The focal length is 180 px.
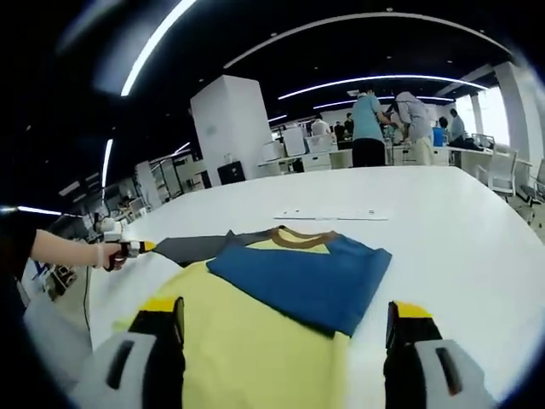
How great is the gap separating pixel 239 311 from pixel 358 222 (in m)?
0.289

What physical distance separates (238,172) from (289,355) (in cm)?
272.2

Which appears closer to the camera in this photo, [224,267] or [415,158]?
[224,267]

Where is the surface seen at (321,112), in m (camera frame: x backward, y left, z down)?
(-5.237, -1.300, -3.526)

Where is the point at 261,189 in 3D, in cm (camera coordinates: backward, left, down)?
(-87.9, 10.8, -13.7)

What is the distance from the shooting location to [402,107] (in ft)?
4.213

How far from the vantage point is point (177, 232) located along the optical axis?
1.921 feet

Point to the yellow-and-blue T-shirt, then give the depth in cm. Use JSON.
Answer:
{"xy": [281, 289], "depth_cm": 23.0}

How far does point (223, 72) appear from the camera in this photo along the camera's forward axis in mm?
2269

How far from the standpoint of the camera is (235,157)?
270.1 centimetres

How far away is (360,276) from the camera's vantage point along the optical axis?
21.3cm

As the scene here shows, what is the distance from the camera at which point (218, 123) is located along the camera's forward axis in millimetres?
2570

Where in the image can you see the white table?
(443,213)

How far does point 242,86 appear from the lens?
2.514 m

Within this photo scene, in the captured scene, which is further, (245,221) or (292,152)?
(292,152)

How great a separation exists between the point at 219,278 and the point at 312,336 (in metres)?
0.193

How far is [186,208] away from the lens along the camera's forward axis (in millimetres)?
972

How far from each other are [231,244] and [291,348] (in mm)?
280

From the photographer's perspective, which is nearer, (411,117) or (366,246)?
(366,246)
